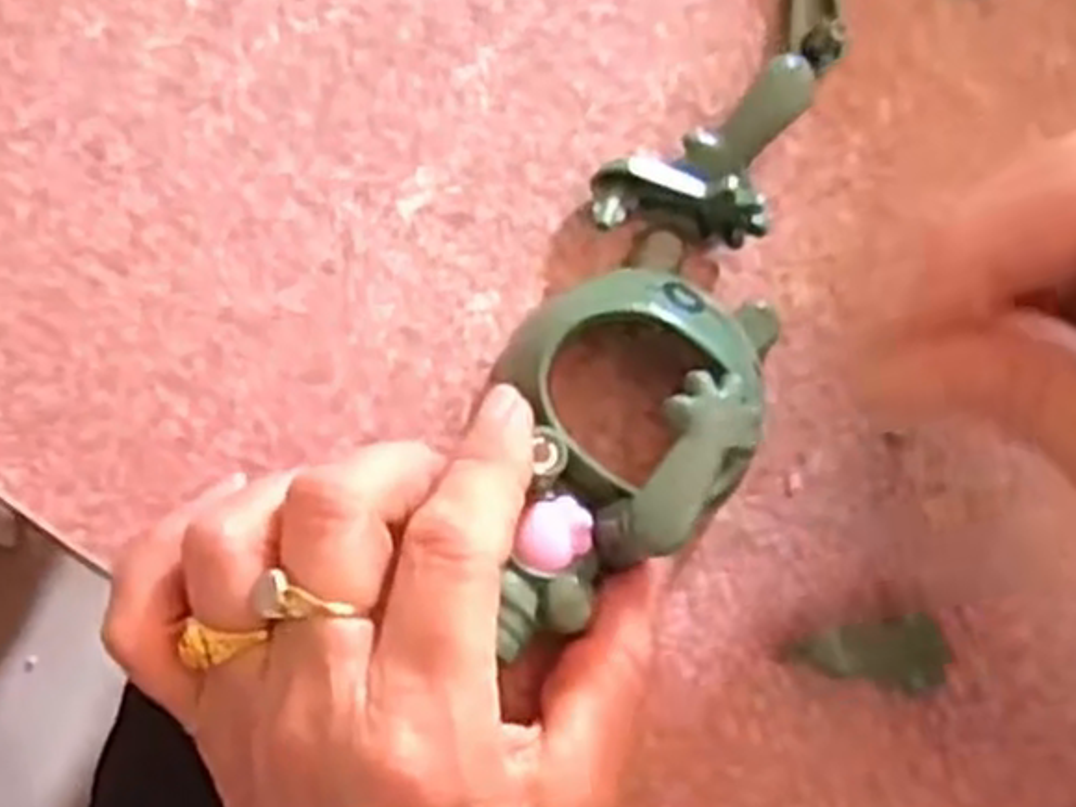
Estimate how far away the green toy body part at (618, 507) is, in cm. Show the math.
Edges: (577, 284), (577, 632)
Physical size ≈ 7.4 cm
Apparent size = 632 − 284 = 348 px
Focal length ≈ 1330 px
Depth = focal length × physical size / apparent size = 1330 × 7.4 / 348 = 28.3 cm
